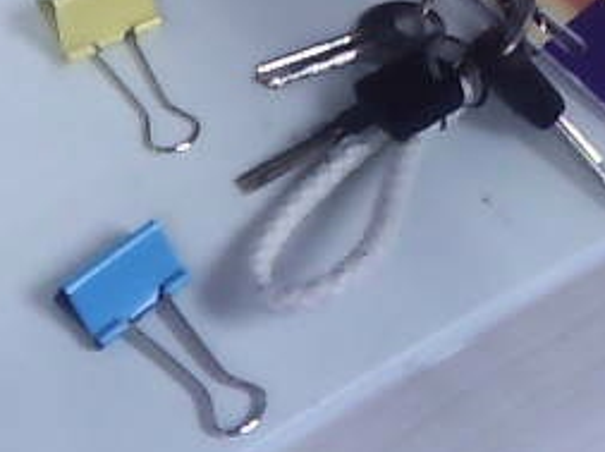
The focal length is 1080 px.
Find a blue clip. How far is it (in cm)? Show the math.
Position in the image: (130, 281)
Edge pixels: (103, 252), (224, 433)
Size in pixels = sqrt((224 - 103)^2 + (433 - 252)^2) = 218 px
Real size: about 4.5 cm
Depth = focal length * real size / size in pixels = 1080 * 4.5 / 218 = 22.3 cm
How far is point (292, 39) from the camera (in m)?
0.272
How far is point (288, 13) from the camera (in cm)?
27.5
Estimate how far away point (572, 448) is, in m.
0.304
